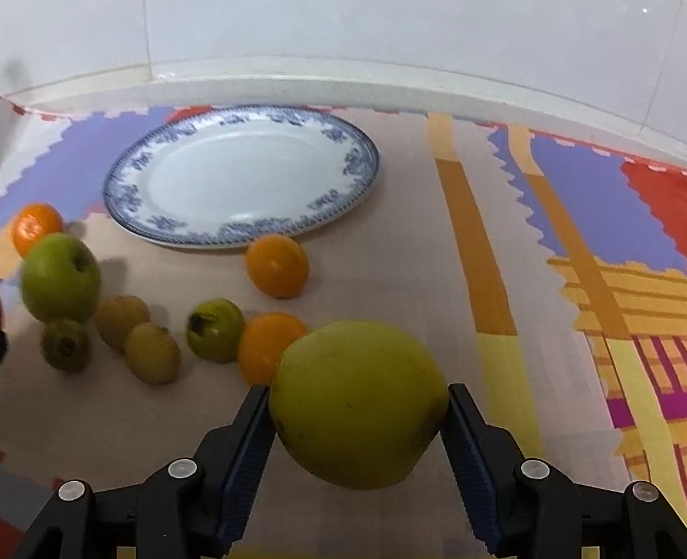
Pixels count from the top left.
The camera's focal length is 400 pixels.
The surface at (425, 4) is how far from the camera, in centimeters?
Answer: I'd say 30.4 cm.
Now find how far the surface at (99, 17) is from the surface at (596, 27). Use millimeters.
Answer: About 533 mm apart.
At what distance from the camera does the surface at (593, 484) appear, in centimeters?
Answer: Somewhere near 13.4 cm.
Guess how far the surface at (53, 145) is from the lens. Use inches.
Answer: That's 13.4 in.
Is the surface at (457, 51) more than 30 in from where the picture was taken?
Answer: no
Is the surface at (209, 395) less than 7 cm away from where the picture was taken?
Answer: no
